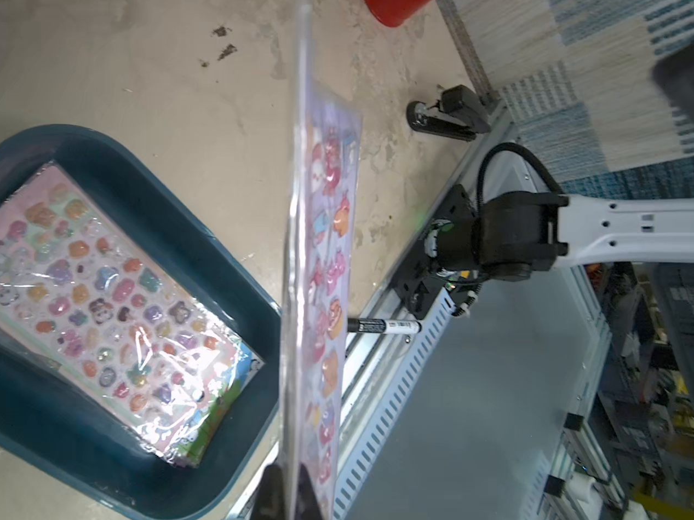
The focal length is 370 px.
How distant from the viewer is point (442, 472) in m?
0.501

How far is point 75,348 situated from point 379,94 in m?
0.410

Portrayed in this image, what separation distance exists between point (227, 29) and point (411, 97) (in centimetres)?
25.5

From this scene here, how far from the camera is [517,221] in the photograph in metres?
0.417

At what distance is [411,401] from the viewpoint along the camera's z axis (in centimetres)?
47.0

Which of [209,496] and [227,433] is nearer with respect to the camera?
[209,496]

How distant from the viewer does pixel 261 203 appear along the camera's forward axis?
0.351m

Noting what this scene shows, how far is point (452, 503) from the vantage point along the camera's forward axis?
51.1cm

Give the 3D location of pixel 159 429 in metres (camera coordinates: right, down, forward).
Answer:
(-0.138, 0.117, 0.248)

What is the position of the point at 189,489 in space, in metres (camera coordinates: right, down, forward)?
(-0.118, 0.161, 0.255)

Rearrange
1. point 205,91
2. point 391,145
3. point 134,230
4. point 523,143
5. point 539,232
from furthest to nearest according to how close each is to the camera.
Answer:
point 523,143 → point 391,145 → point 539,232 → point 205,91 → point 134,230

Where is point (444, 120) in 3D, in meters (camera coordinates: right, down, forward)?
(0.126, -0.176, 0.530)

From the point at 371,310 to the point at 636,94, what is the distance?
474mm

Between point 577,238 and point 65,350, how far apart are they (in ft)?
1.490

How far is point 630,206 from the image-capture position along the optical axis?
0.400m

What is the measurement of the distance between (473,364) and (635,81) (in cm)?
42.2

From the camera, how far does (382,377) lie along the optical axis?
44.1cm

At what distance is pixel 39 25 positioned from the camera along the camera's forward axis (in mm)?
238

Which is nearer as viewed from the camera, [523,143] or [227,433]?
[227,433]

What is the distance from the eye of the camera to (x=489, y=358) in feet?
1.909

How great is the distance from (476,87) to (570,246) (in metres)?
0.312

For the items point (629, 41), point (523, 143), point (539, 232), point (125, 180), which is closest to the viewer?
point (125, 180)

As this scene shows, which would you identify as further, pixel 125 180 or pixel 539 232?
pixel 539 232
